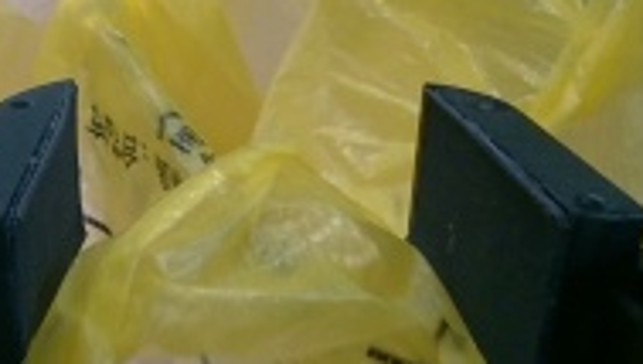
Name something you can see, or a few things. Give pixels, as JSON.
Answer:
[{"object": "bag", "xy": [280, 202]}]

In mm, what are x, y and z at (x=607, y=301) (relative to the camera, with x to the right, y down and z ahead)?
(28, 11, 81)

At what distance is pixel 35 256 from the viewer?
7.7 cm

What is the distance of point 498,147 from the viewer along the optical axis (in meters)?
0.090

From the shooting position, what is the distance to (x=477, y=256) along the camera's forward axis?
0.306 feet

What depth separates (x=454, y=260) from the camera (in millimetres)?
100

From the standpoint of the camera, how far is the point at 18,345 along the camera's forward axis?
0.241ft

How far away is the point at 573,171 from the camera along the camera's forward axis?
0.281 feet

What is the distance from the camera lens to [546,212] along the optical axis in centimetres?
8.0

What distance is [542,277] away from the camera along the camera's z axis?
0.266 ft
